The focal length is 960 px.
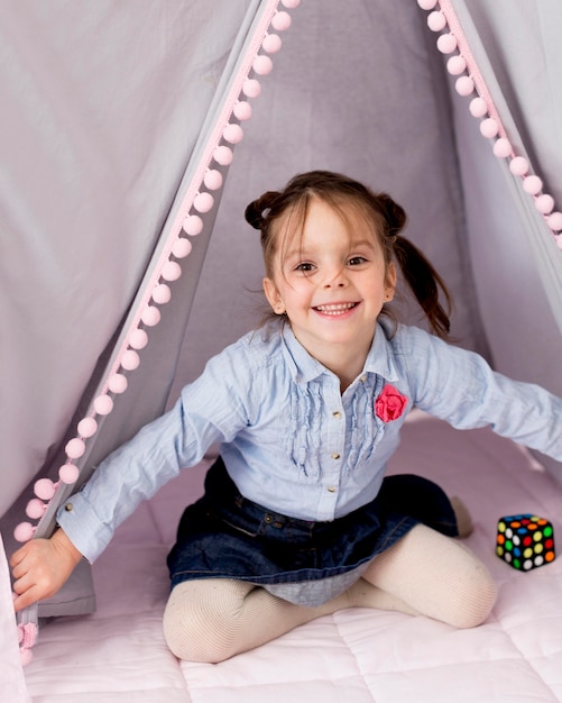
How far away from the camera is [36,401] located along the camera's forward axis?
1369mm

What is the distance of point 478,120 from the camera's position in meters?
1.72

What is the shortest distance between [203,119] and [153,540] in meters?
0.78

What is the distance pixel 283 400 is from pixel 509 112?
1.72 feet

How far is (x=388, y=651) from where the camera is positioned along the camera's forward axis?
4.53 ft

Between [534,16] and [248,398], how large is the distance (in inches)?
26.4

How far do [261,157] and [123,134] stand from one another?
613 millimetres

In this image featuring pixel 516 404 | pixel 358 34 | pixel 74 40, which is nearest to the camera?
pixel 74 40

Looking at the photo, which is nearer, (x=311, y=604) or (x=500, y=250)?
(x=311, y=604)

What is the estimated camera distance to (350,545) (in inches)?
59.5

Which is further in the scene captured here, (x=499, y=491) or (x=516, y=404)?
(x=499, y=491)

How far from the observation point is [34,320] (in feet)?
4.35

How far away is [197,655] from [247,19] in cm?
88

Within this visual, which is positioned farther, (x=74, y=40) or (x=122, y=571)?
(x=122, y=571)

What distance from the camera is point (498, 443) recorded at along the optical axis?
2.03 metres

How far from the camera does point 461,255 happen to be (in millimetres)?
2057

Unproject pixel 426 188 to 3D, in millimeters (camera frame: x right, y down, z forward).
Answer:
(301, -337, 1976)

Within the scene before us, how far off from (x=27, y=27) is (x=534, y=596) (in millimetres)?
1115

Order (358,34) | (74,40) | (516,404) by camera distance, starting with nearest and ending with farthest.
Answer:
(74,40)
(516,404)
(358,34)

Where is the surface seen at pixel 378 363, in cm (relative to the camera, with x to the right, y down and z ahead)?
(15, 2, 145)

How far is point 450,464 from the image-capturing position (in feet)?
6.44

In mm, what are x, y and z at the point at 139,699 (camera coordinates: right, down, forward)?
(-189, 463, 1275)

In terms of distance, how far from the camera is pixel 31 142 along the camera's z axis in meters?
1.25
